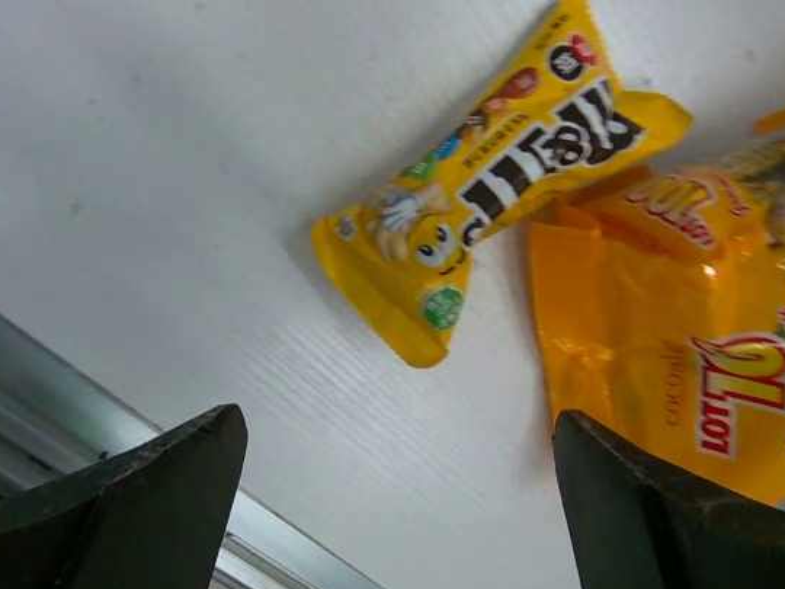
Is the glossy yellow packet at pixel (554, 127) on the left or right of the gripper as seen in the photo? Tell me briefly.

Right, judging by the image.

Distance from the jaw tips to the glossy yellow packet at pixel (554, 127) along the approach axis (inches)? Tell me briefly.

3.4 in ahead.

